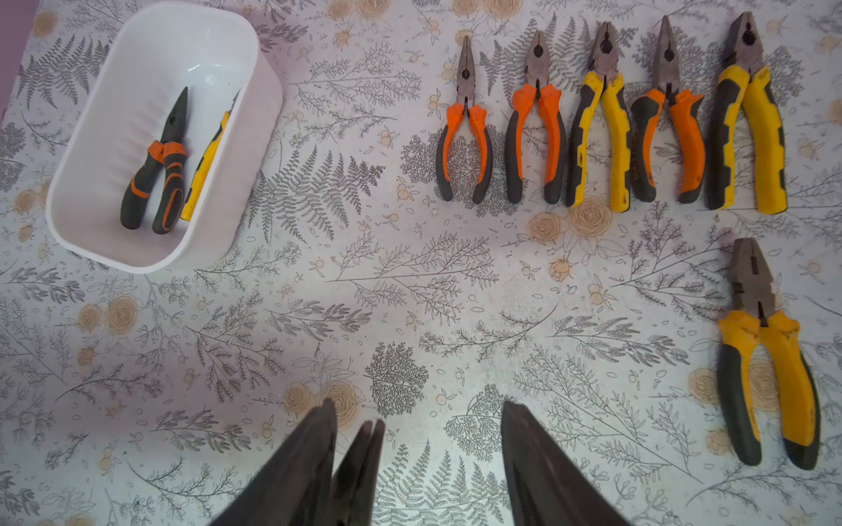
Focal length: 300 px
if the gripper shifts left, is it moving away from the orange-handled pliers at (x=466, y=79)?
yep

Toward which side of the frame must the orange-handled pliers at (x=466, y=79) be moved to get to the white storage box at (x=182, y=44)? Say left or right.
left

